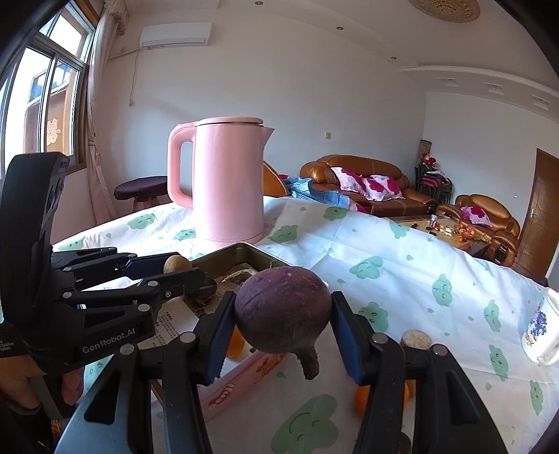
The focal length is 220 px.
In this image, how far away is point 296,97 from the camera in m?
2.27

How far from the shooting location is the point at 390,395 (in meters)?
0.04

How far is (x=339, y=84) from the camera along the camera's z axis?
7.812 feet

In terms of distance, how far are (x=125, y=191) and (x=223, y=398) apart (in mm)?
1940

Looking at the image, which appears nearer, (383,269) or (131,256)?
(131,256)

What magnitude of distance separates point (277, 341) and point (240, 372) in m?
0.07

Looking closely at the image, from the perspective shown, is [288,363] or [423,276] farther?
[423,276]

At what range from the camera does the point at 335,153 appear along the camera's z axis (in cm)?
281.5

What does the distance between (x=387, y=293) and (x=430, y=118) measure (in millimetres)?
4861

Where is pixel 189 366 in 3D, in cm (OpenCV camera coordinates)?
(-3.3, 4.5, 6.2)

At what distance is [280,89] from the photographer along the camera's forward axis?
7.074 ft

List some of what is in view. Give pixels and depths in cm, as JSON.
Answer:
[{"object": "round dark fruit", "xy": [283, 308], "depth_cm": 9.0}]

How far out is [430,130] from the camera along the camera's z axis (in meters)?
3.23

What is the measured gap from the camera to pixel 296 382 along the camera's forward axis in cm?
16.3

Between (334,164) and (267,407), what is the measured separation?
277.0 centimetres

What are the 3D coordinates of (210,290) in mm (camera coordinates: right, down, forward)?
(-82, 57, 234)

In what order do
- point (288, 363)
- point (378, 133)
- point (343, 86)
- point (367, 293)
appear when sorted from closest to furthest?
point (288, 363) → point (367, 293) → point (343, 86) → point (378, 133)

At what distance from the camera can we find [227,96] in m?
1.97
